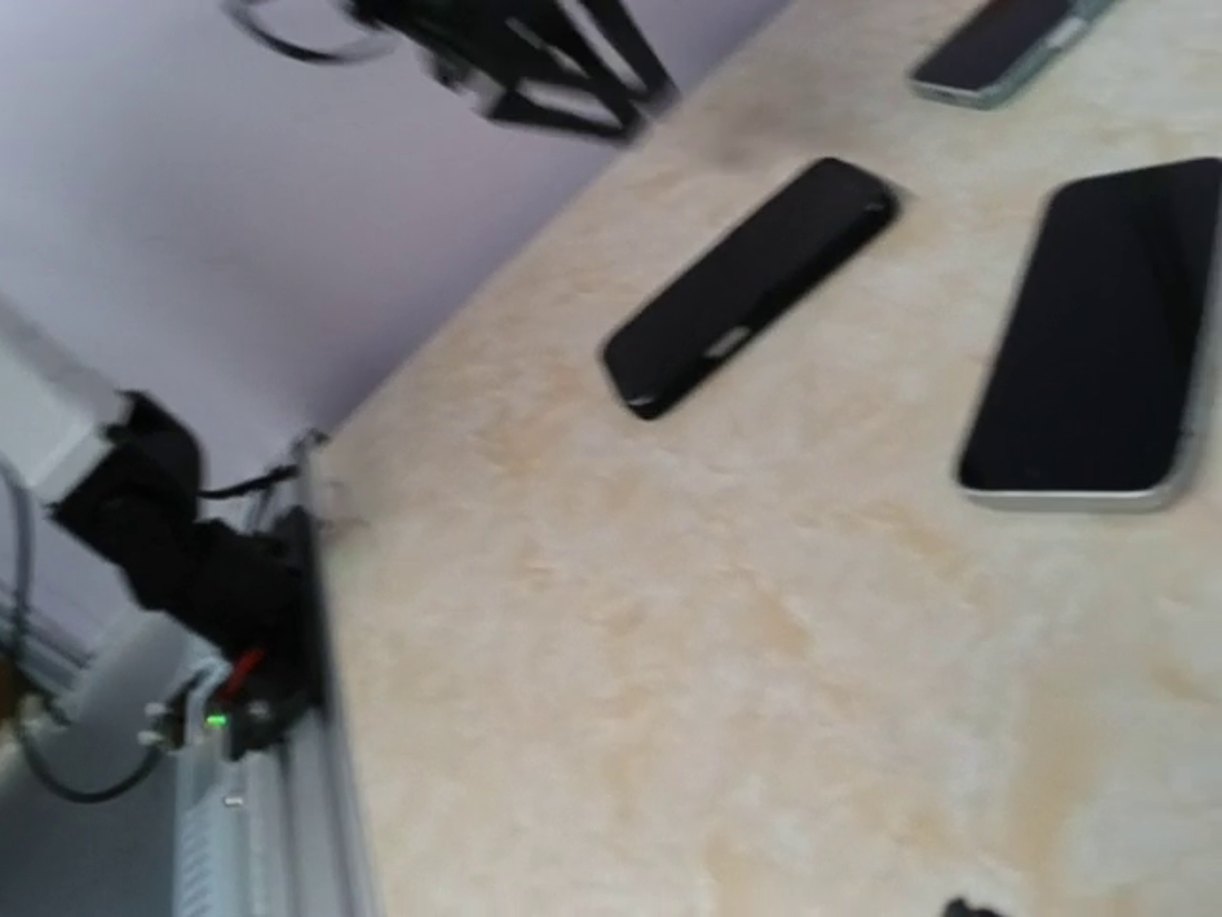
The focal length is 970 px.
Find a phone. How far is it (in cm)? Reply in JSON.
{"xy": [833, 209], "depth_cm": 42.1}
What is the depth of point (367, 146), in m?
0.660
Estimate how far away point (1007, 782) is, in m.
0.226
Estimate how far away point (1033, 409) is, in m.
0.281
